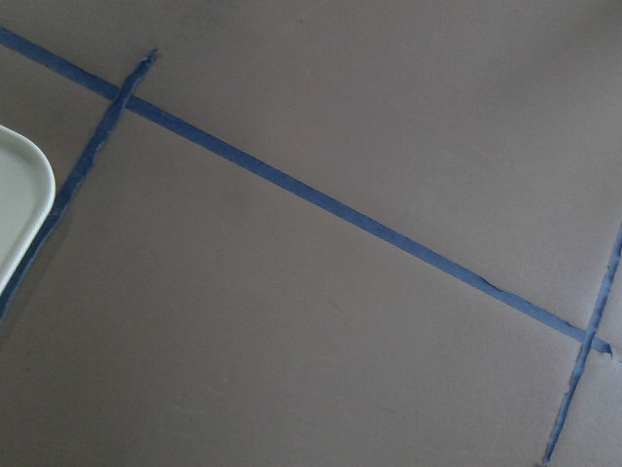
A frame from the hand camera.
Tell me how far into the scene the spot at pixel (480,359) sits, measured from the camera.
The spot at pixel (480,359) appears at a camera distance of 34.5 centimetres.
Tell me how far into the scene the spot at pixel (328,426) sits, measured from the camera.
The spot at pixel (328,426) appears at a camera distance of 31.2 centimetres.
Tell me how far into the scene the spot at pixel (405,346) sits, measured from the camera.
The spot at pixel (405,346) appears at a camera distance of 33.0 centimetres.
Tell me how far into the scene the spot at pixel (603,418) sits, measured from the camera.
The spot at pixel (603,418) appears at a camera distance of 37.2 centimetres.
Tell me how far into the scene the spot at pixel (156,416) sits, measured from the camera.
The spot at pixel (156,416) appears at a camera distance of 28.5 centimetres.
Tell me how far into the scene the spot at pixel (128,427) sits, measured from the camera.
The spot at pixel (128,427) appears at a camera distance of 28.0 centimetres.
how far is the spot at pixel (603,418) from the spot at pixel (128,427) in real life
The distance of the spot at pixel (128,427) from the spot at pixel (603,418) is about 36.8 centimetres.
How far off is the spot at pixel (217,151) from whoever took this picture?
Looking through the camera, the spot at pixel (217,151) is about 30.4 centimetres away.
